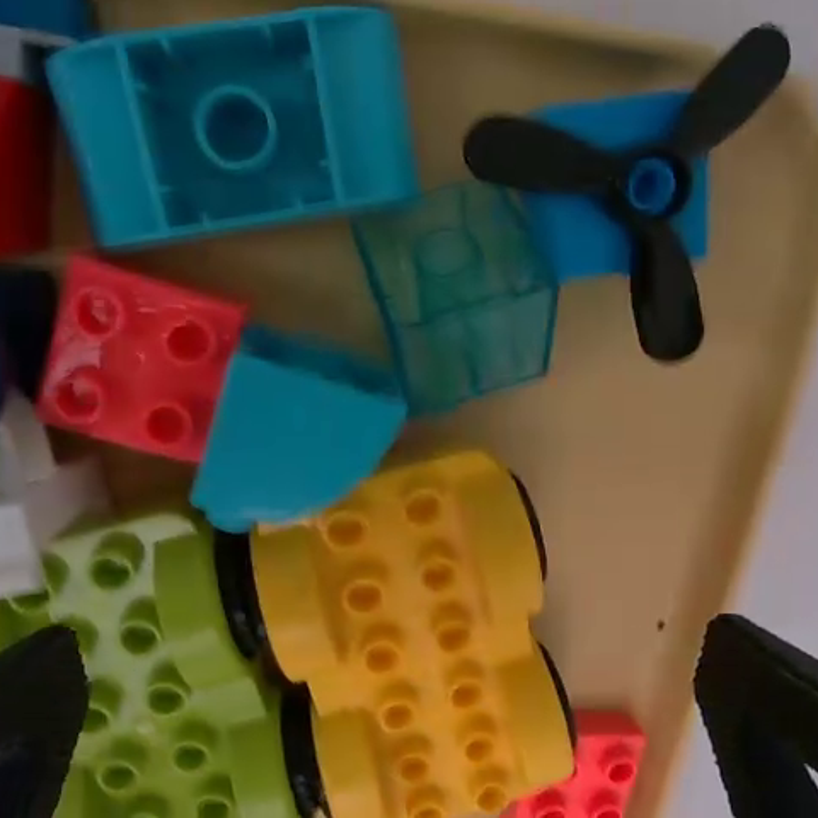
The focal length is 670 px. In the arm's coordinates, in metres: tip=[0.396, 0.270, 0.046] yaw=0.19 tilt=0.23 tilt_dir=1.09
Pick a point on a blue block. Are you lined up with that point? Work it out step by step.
Blue block: pixel (208, 128)
Where the gripper would land: (361, 521)
Error right in the picture ≈ -0.025 m
Error up in the picture ≈ 0.076 m
Picture right, in the arm's axes = (cos(yaw), sin(yaw)) = (cos(0.19), sin(0.19)) = (0.982, 0.189)
Picture up, in the arm's axes = (-sin(yaw), cos(yaw)) = (-0.189, 0.982)
Move = error right × picture right + error up × picture up = -0.025 × (0.982, 0.189) + 0.076 × (-0.189, 0.982) = (-0.039, 0.070) m
Target = tip + move = (0.396, 0.270) + (-0.039, 0.070) = (0.357, 0.340) m
Distance to move = √((-0.039)² + 0.070²) = 0.080 m
Lined up (within 0.02 m)? 0.080 ≥ 0.02, so no
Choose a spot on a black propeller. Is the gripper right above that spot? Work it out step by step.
Black propeller: pixel (515, 152)
Where the gripper would land: (361, 521)
Error right in the picture ≈ 0.030 m
Error up in the picture ≈ 0.073 m
Picture right, in the arm's axes = (cos(yaw), sin(yaw)) = (cos(0.19), sin(0.19)) = (0.982, 0.189)
Picture up, in the arm's axes = (-sin(yaw), cos(yaw)) = (-0.189, 0.982)
Move = error right × picture right + error up × picture up = 0.030 × (0.982, 0.189) + 0.073 × (-0.189, 0.982) = (0.016, 0.077) m
Target = tip + move = (0.396, 0.270) + (0.016, 0.077) = (0.412, 0.347) m
Distance to move = √(0.016² + 0.077²) = 0.079 m
Lined up (within 0.02 m)? 0.079 ≥ 0.02, so no
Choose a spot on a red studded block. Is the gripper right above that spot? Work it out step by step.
Red studded block: pixel (144, 348)
Where the gripper would land: (361, 521)
Error right in the picture ≈ -0.040 m
Error up in the picture ≈ 0.037 m
Picture right, in the arm's axes = (cos(yaw), sin(yaw)) = (cos(0.19), sin(0.19)) = (0.982, 0.189)
Picture up, in the arm's axes = (-sin(yaw), cos(yaw)) = (-0.189, 0.982)
Move = error right × picture right + error up × picture up = -0.040 × (0.982, 0.189) + 0.037 × (-0.189, 0.982) = (-0.046, 0.029) m
Target = tip + move = (0.396, 0.270) + (-0.046, 0.029) = (0.350, 0.299) m
Distance to move = √((-0.046)² + 0.029²) = 0.054 m
Lined up (within 0.02 m)? 0.054 ≥ 0.02, so no
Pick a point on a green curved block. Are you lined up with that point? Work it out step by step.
Green curved block: pixel (181, 737)
Where the gripper would land: (361, 521)
Error right in the picture ≈ -0.041 m
Error up in the picture ≈ -0.050 m
Picture right, in the arm's axes = (cos(yaw), sin(yaw)) = (cos(0.19), sin(0.19)) = (0.982, 0.189)
Picture up, in the arm's axes = (-sin(yaw), cos(yaw)) = (-0.189, 0.982)
Move = error right × picture right + error up × picture up = -0.041 × (0.982, 0.189) + (-0.050) × (-0.189, 0.982) = (-0.031, -0.057) m
Target = tip + move = (0.396, 0.270) + (-0.031, -0.057) = (0.365, 0.213) m
Distance to move = √((-0.031)² + (-0.057)²) = 0.065 m
Lined up (within 0.02 m)? 0.065 ≥ 0.02, so no
